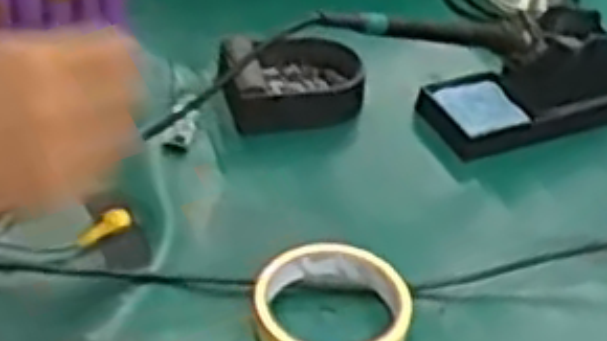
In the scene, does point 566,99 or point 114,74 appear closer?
point 114,74

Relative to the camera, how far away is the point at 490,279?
0.743 m

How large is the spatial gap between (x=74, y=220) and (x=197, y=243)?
0.076m

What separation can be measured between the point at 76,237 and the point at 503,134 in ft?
0.992

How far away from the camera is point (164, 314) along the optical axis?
0.701m

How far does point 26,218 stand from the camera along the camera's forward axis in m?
0.728

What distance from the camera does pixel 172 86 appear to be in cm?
87.7

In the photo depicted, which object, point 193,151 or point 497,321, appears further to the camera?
point 193,151

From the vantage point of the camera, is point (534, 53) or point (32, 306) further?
point (534, 53)

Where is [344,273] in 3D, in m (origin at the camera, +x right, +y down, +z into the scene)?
(0.024, 0.061, 0.725)

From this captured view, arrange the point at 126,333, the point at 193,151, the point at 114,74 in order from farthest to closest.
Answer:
the point at 193,151 → the point at 126,333 → the point at 114,74

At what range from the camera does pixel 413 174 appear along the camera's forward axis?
865mm

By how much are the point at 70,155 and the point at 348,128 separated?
344mm

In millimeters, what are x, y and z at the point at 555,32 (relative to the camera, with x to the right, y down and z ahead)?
(179, -98, 879)

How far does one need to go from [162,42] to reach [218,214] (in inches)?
6.99

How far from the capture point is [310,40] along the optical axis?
0.870 metres

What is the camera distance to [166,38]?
2.928ft

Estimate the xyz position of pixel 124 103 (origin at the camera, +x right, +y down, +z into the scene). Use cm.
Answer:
(-8.3, -3.1, 56.6)

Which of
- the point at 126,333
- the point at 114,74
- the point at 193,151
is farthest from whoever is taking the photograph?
the point at 193,151

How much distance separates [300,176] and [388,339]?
0.196 meters

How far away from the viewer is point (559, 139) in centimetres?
87.0

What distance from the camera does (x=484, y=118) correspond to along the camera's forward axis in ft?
2.778

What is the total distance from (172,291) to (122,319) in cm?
3.4
